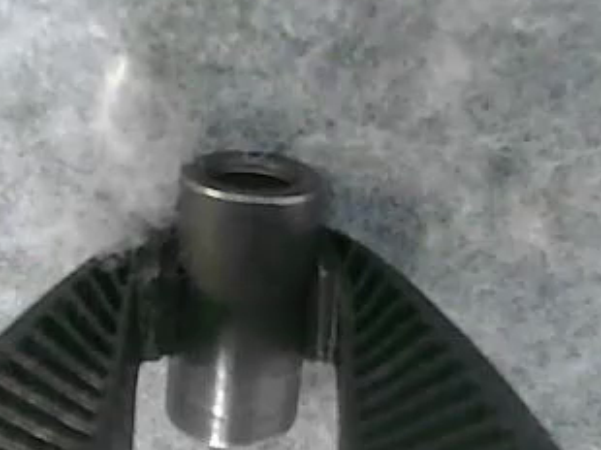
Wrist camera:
Sanity check: how long is the dark cylindrical metal sleeve really? A rough figure will do.

about 37 mm

Edge to edge, how wide is the dark cylindrical metal sleeve? A rough figure will do.

about 15 mm

How far does the camera sit from the dark cylindrical metal sleeve? A rough figure will do.

about 104 mm

